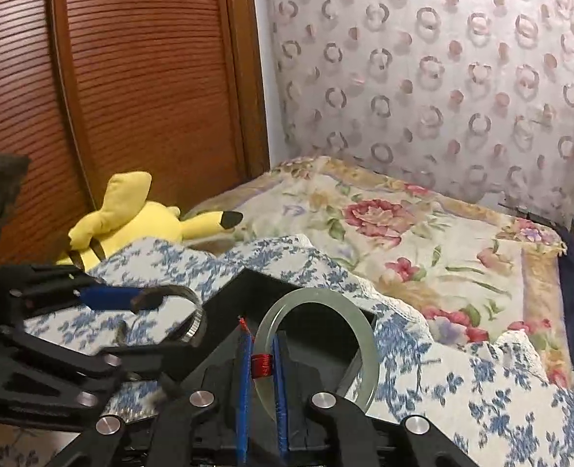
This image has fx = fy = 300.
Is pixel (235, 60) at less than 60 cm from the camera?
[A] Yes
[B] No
[B] No
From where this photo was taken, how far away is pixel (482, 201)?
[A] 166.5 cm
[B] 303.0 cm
[A] 166.5 cm
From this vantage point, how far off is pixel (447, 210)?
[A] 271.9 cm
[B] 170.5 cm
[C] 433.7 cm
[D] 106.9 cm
[D] 106.9 cm
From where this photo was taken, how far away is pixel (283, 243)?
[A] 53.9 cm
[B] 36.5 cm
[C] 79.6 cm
[C] 79.6 cm
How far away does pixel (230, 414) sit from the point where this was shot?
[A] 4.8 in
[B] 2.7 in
[B] 2.7 in
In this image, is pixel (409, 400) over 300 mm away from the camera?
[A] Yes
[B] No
[B] No
